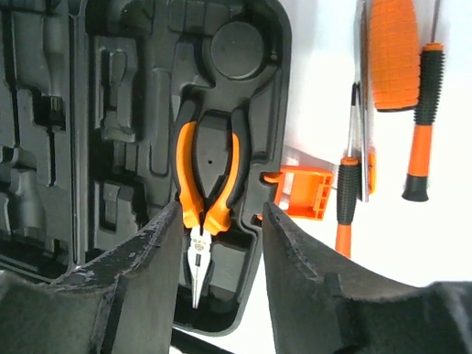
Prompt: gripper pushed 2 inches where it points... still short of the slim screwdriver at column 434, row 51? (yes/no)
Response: yes

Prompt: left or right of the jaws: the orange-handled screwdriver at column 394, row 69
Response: The answer is right.

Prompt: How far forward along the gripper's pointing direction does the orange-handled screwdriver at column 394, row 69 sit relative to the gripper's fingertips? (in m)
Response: Approximately 0.085 meters.

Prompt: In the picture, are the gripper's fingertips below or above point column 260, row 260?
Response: In the picture, the gripper's fingertips are above point column 260, row 260.

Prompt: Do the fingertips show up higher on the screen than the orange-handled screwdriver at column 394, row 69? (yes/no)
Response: No.

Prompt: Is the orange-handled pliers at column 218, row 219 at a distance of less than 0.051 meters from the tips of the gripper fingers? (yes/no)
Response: no

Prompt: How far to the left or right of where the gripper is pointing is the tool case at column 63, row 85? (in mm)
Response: Roughly 124 millimeters left.

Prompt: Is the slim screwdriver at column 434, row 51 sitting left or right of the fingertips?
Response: That's right.

